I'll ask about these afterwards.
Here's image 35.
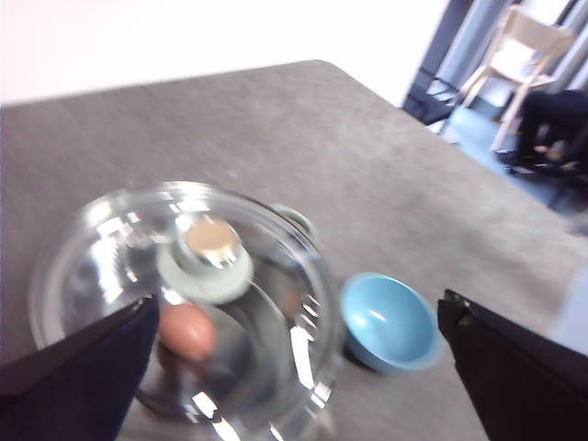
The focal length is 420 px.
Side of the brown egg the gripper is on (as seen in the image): right
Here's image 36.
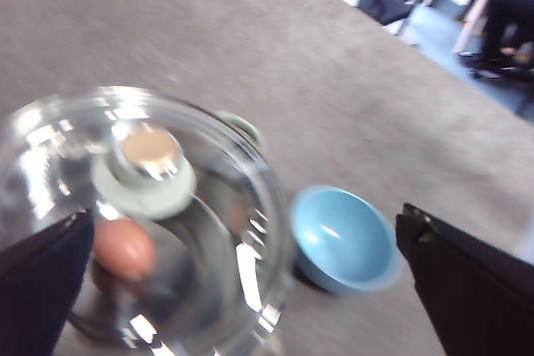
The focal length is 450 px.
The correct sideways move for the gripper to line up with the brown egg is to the left.
